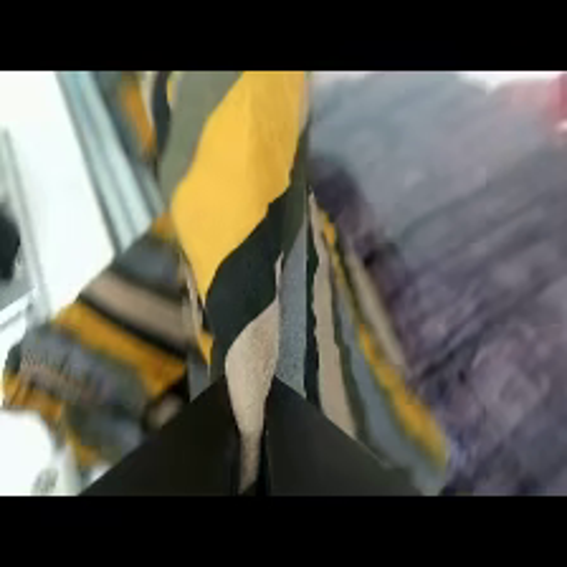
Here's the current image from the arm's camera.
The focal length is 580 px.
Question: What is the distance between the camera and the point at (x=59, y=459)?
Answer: 43.6 centimeters

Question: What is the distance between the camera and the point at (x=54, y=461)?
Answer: 44.0 centimeters

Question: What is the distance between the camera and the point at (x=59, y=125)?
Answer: 65.3 centimeters

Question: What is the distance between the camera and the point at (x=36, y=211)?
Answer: 59.6 centimeters

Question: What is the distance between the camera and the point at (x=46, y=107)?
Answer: 68.1 centimeters

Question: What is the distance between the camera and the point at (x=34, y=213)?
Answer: 59.4 centimeters

